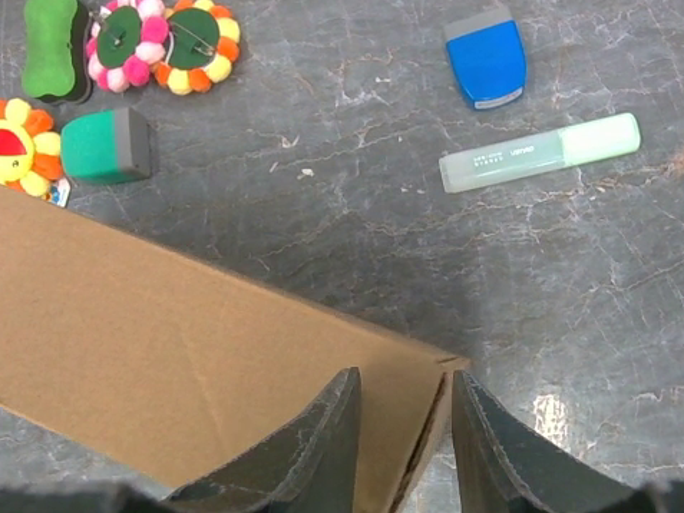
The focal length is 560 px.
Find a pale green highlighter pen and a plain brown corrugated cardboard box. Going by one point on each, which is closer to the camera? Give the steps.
Pale green highlighter pen: at (608, 138), depth: about 32.1 cm
Plain brown corrugated cardboard box: at (149, 354), depth: about 18.0 cm
Comparison: 18.0 < 32.1
Answer: plain brown corrugated cardboard box
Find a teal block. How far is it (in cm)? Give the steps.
Location: (105, 145)
Edges: (62, 148), (148, 144)
Span in pixels = sqrt((148 - 62)^2 + (148 - 144)^2) = 86 px
Real span: about 5.6 cm
Distance = focal length * real span / span in pixels = 560 * 5.6 / 86 = 36.5 cm
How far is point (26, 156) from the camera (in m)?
0.368
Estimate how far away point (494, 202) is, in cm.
34.3
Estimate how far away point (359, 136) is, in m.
0.358
